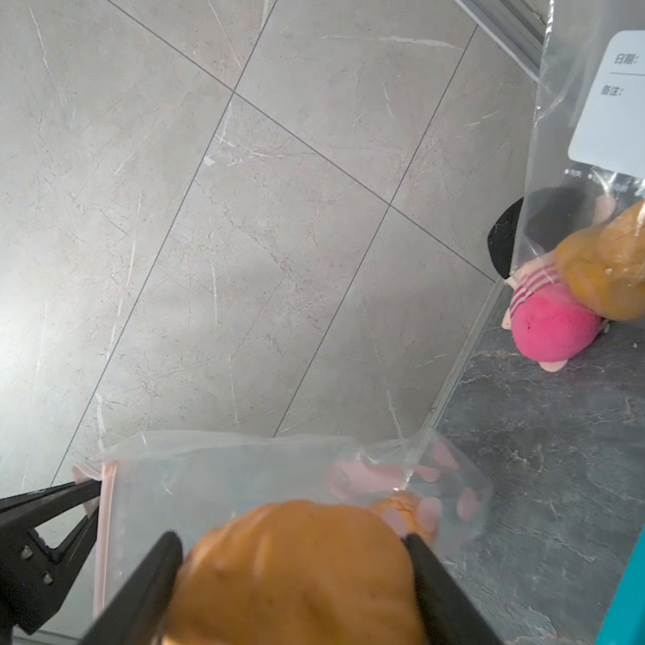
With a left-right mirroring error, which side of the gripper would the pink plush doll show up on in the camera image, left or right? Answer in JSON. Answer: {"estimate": "left"}
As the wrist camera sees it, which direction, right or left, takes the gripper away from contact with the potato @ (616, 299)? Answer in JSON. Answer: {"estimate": "left"}
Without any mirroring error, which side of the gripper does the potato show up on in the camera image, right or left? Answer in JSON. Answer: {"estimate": "right"}
